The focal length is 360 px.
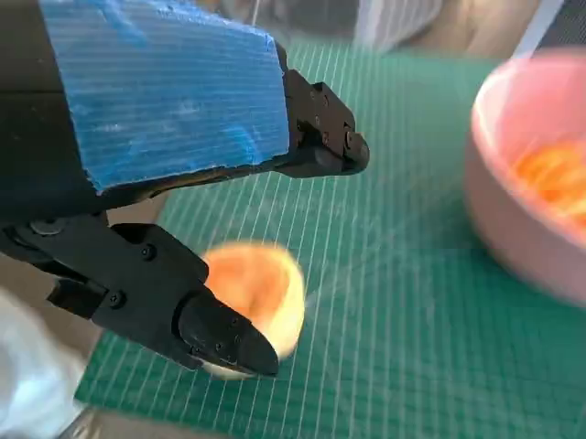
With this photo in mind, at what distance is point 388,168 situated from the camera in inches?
12.11

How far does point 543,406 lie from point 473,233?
11.8 cm

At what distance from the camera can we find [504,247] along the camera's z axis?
0.226 meters

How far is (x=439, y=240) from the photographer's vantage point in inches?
10.50

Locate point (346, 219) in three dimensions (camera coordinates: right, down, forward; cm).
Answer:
(4.2, -0.1, 27.6)

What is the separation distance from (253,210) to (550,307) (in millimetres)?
218

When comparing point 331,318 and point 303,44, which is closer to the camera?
point 331,318

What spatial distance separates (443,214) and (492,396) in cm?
13.0

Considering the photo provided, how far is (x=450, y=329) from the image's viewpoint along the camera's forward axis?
229 mm

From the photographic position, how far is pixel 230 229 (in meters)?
0.270

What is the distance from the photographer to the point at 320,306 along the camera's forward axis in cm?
23.7

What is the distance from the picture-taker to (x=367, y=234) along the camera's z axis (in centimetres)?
26.9

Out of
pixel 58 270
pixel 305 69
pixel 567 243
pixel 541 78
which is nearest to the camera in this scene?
pixel 58 270

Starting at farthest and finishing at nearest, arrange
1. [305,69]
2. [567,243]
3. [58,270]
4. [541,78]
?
[305,69], [541,78], [567,243], [58,270]

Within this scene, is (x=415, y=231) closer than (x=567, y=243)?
No

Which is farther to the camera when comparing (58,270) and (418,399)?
(418,399)

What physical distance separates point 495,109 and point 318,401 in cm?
22.8

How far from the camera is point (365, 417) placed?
0.656 feet

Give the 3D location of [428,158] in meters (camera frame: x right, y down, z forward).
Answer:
(0.120, -0.055, 0.315)

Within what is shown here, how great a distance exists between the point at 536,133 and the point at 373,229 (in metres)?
0.152

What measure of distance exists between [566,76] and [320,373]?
0.276m

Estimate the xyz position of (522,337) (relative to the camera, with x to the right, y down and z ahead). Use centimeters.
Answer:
(14.7, 7.4, 22.7)

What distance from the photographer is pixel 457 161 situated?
1.029 feet
